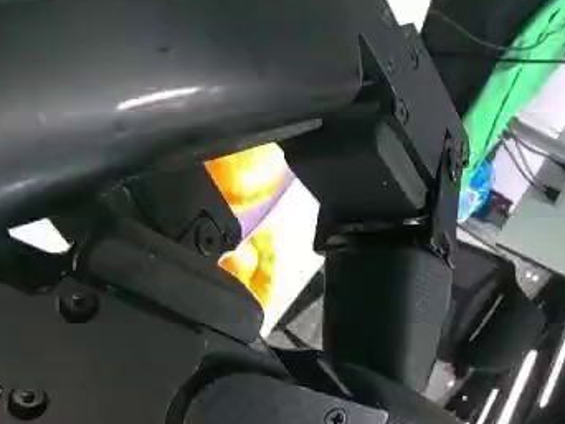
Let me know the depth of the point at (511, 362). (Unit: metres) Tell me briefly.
It's about 2.49m away.

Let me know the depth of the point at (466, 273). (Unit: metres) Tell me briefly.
It's about 2.35m away.

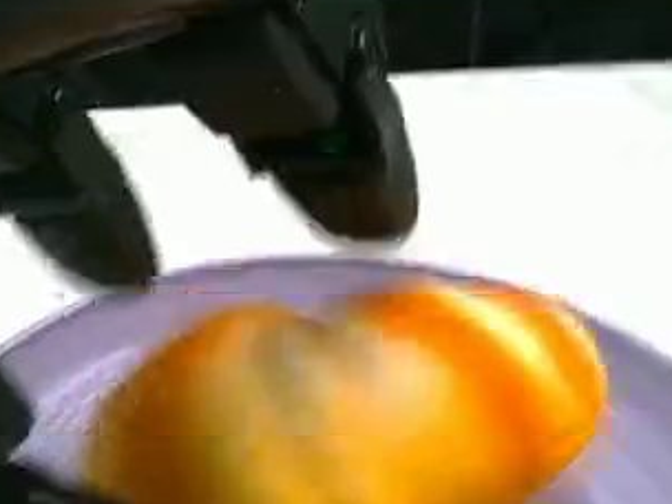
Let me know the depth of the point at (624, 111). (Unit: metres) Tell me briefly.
It's about 0.51m away.

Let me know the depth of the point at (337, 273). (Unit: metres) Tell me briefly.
It's about 0.29m away.

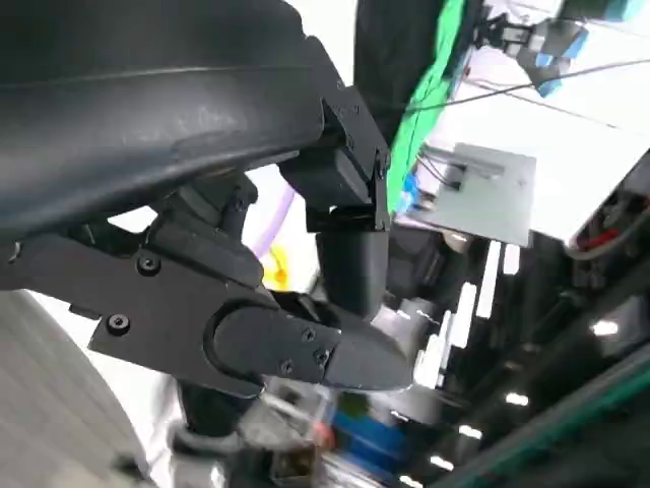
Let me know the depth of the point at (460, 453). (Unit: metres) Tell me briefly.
It's about 5.12m away.

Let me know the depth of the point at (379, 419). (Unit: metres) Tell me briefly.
It's about 5.34m away.

